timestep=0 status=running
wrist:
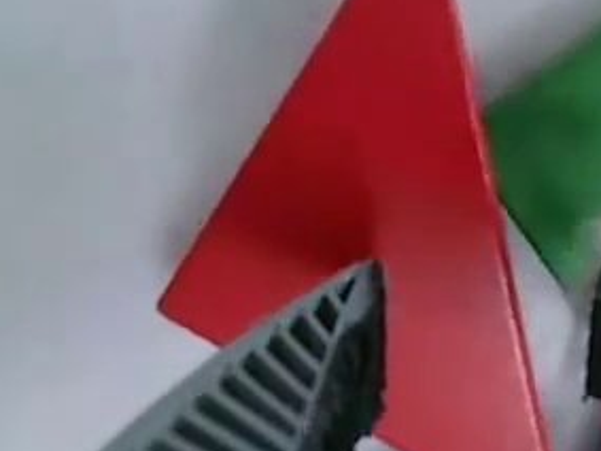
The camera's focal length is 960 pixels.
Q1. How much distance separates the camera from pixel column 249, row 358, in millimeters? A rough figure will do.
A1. 105 mm

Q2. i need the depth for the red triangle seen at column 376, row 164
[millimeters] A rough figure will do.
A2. 125 mm

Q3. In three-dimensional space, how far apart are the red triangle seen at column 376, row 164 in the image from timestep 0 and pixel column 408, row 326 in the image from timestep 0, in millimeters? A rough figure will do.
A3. 24 mm

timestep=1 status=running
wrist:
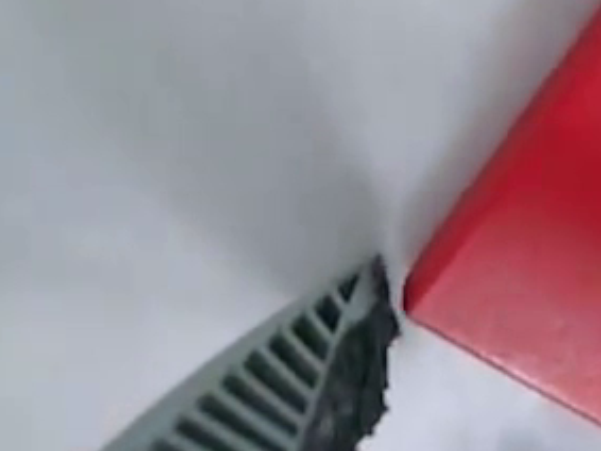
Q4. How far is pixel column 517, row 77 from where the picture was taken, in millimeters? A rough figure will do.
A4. 105 mm

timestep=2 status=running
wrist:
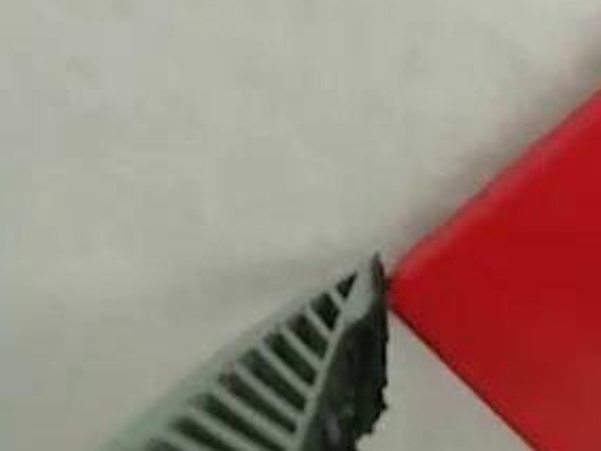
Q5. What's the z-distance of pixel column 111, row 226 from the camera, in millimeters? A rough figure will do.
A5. 127 mm

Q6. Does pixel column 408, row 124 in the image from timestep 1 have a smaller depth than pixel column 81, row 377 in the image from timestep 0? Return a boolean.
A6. true

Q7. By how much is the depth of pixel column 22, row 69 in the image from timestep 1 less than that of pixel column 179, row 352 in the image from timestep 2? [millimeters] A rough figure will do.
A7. 21 mm

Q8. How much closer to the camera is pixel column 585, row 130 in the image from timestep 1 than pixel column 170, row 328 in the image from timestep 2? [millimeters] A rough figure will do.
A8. 31 mm

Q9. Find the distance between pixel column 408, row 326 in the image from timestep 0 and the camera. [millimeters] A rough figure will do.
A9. 133 mm

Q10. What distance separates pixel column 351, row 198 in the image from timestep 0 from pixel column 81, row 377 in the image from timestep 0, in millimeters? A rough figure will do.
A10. 49 mm

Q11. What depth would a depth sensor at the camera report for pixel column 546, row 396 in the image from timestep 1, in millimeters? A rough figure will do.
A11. 115 mm

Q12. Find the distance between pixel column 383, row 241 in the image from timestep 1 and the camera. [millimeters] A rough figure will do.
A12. 116 mm

